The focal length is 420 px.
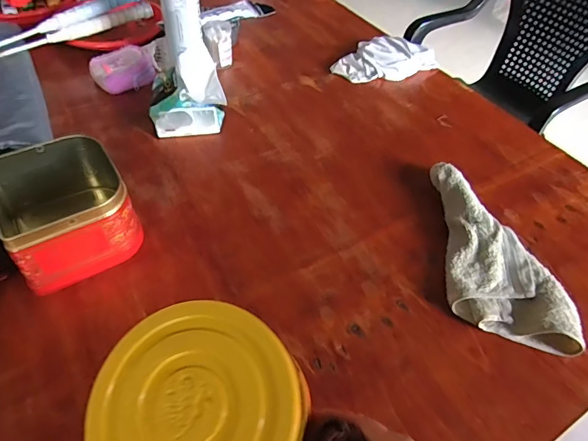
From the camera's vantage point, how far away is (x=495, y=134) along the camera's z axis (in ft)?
2.499

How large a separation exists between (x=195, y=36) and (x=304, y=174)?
330 mm

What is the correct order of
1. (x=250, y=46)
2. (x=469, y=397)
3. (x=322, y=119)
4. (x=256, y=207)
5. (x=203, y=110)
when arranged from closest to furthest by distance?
(x=469, y=397) < (x=256, y=207) < (x=203, y=110) < (x=322, y=119) < (x=250, y=46)

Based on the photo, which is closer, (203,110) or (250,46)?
(203,110)

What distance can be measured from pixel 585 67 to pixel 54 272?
1167 millimetres

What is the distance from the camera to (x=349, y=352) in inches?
18.35

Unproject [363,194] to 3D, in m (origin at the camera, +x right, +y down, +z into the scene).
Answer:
(0.104, -0.039, 0.635)

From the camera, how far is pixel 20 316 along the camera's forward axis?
0.464 meters

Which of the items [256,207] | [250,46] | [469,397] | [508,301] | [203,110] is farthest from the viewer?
[250,46]

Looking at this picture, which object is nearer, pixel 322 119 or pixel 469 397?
pixel 469 397

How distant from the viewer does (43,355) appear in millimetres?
436

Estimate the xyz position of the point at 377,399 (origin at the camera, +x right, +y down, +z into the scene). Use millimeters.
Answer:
(86, 184, 436)

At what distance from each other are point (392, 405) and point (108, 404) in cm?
27.7

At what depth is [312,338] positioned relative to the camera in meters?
0.476

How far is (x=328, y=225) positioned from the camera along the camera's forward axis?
0.587 meters

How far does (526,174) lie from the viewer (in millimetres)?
677

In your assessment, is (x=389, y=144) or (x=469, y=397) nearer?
(x=469, y=397)

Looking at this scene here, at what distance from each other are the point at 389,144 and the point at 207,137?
305 mm

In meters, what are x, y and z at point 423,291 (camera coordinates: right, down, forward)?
(0.159, 0.087, 0.519)

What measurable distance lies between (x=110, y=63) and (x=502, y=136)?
0.722 m

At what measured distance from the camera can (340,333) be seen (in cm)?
47.8

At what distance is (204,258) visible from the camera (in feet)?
1.752

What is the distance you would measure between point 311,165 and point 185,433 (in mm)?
472
